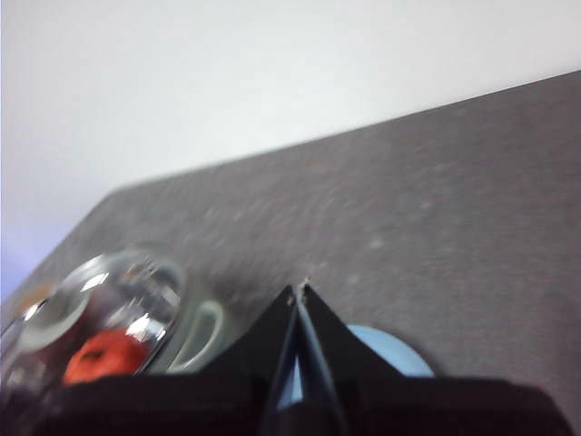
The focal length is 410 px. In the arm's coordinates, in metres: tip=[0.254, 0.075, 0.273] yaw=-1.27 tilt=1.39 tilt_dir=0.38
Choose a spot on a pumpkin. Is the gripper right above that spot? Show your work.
Pumpkin: at (104, 357)
Going straight down, the gripper lands: below the image
Gap right in the image ≈ -0.255 m
Gap up in the image ≈ 0.163 m
Image right, in the arm's axes = (cos(yaw), sin(yaw)) = (cos(-1.27), sin(-1.27)) = (0.296, -0.955)
Image up, in the arm's axes = (-sin(yaw), cos(yaw)) = (0.955, 0.296)
Move = gap right · image right + gap up · image up = -0.255 · (0.296, -0.955) + 0.163 · (0.955, 0.296) = (0.080, 0.292) m
Target = tip + move = (0.254, 0.075) + (0.080, 0.292) = (0.334, 0.367) m
Distance to move = √(0.080² + 0.292²) = 0.303 m
Lined up (within 0.02 m)? 0.303 ≥ 0.02, so no
